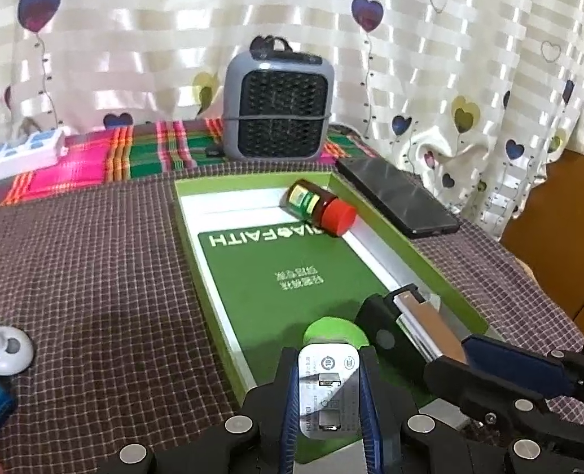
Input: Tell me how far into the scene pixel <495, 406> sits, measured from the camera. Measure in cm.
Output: approx. 9.3 cm
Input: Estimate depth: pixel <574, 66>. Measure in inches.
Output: approx. 20.0 in
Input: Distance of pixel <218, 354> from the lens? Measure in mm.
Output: approx. 181 mm
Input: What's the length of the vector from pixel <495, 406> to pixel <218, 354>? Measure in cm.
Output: approx. 14.1 cm
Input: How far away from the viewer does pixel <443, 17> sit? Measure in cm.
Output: approx. 47.3 cm
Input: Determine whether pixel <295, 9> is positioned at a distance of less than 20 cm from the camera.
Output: no
